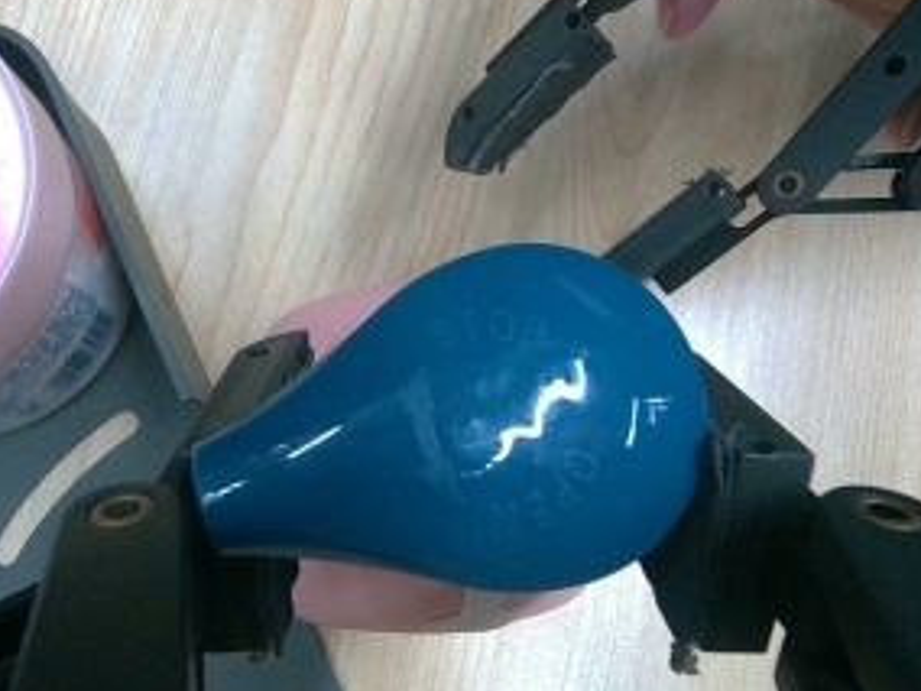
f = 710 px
For the glossy blue cap near <475, 455>, the width is 4.5 centimeters.
